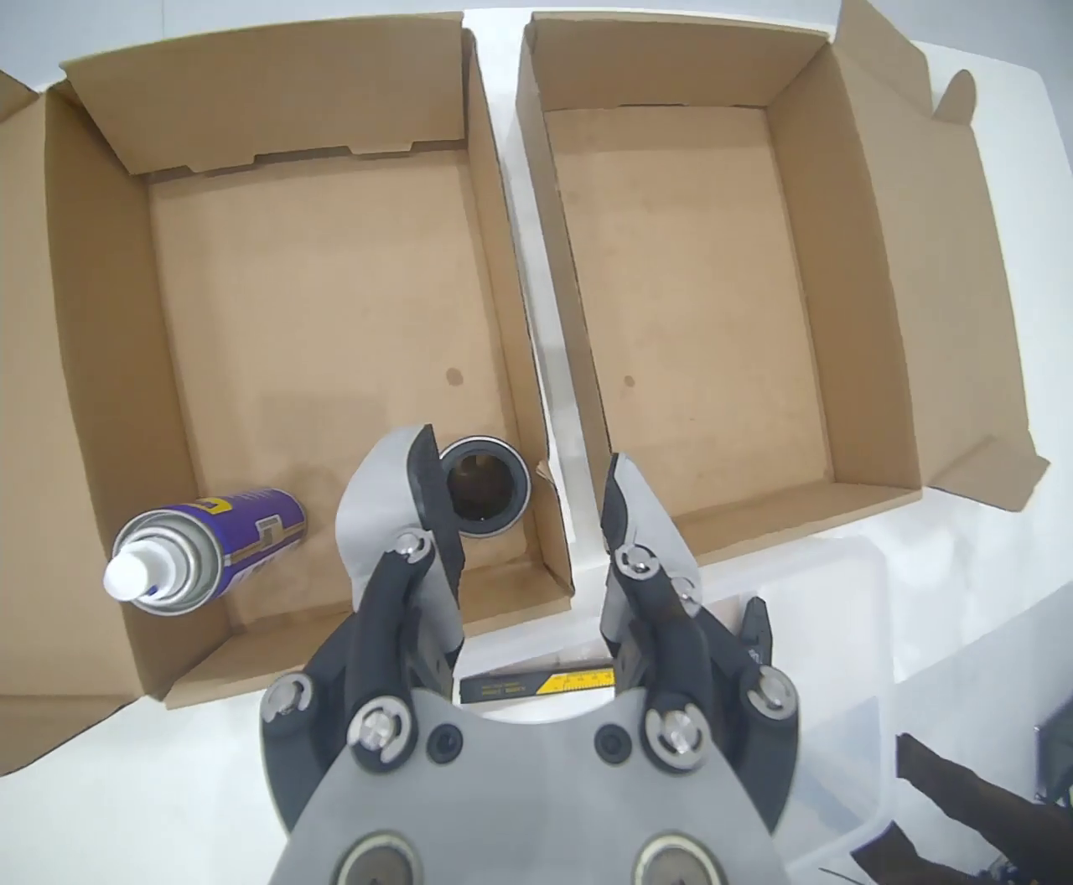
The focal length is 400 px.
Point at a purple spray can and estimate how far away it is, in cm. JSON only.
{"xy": [177, 557], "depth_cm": 14.6}
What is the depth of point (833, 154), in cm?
25.9
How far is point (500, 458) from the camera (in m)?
0.202
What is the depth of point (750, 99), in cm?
28.3
